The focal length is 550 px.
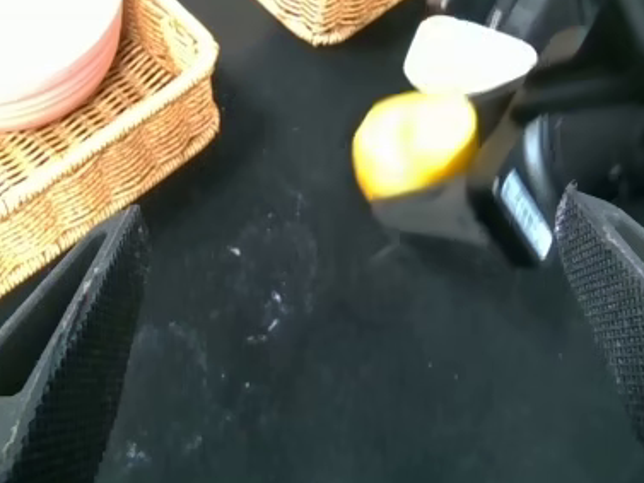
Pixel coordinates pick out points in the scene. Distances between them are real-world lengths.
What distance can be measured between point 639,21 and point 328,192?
0.658 ft

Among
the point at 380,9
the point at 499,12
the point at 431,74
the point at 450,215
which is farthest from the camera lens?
the point at 380,9

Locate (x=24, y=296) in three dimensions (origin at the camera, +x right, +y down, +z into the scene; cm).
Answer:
(-16.3, 3.0, 29.8)

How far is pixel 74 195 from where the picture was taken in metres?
0.285

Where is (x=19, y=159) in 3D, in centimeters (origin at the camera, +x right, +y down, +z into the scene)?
(-18.2, -4.9, 32.5)

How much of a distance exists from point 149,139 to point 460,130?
0.545 ft

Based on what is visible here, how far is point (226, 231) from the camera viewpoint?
1.070 ft

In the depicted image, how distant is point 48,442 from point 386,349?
0.816ft

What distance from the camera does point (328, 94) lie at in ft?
1.239

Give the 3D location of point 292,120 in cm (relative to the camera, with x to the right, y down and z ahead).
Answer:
(-1.9, -8.1, 36.6)

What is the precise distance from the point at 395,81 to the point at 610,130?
203 millimetres

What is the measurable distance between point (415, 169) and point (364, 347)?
0.102m

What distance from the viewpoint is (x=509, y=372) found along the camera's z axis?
30.8 centimetres

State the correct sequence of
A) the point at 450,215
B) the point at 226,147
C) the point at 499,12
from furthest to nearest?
the point at 226,147 → the point at 450,215 → the point at 499,12

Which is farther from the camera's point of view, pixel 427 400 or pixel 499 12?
pixel 427 400

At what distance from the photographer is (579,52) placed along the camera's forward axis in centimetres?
21.0

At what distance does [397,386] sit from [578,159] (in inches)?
5.86

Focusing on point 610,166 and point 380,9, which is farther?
point 380,9

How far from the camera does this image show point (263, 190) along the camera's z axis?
13.43 inches

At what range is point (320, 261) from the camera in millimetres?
325

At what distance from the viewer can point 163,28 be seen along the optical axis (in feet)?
1.052

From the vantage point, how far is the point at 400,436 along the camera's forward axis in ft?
0.945
